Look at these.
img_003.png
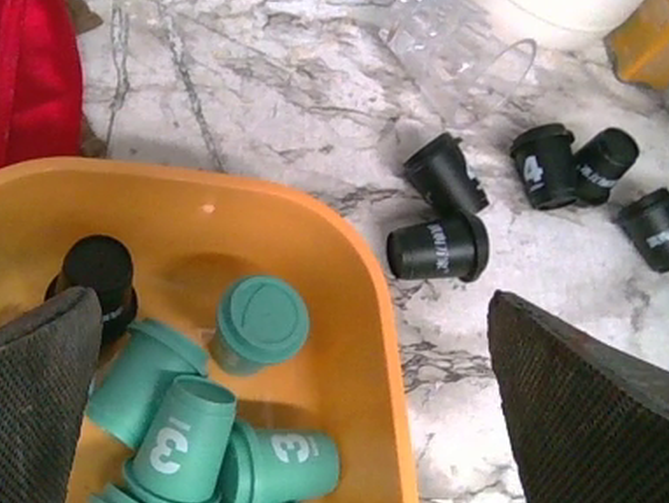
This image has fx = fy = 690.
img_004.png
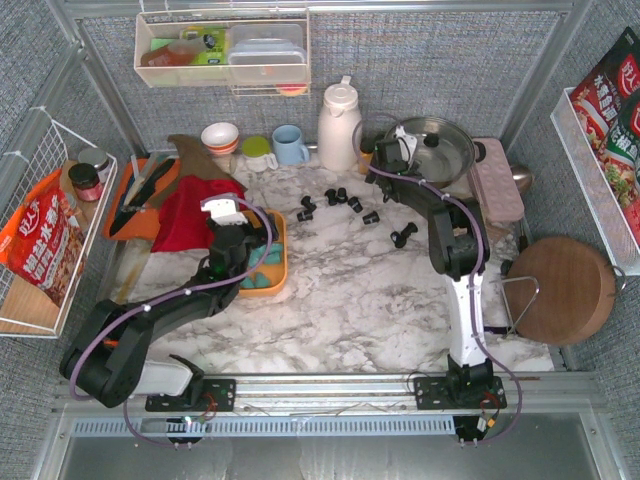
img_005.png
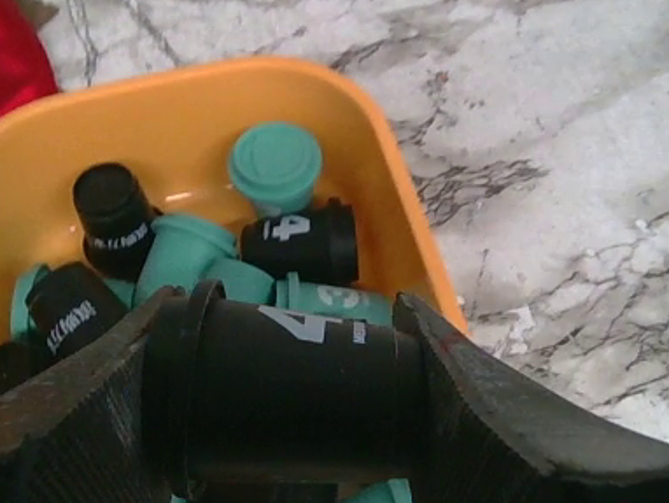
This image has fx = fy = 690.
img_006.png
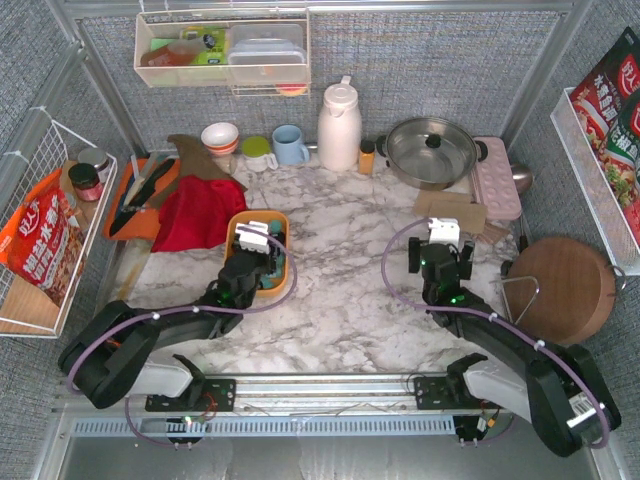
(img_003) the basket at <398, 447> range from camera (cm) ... 23
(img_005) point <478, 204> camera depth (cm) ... 30
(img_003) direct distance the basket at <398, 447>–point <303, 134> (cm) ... 19
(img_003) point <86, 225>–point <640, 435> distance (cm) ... 22
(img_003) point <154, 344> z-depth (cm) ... 25
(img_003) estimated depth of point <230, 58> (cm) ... 37
